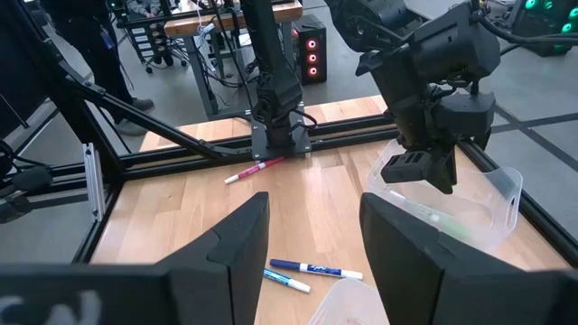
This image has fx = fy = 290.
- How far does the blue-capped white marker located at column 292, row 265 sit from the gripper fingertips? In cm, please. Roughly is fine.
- 36 cm
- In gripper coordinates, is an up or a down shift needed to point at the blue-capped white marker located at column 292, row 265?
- down
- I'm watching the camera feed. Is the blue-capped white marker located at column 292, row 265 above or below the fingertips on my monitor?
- below
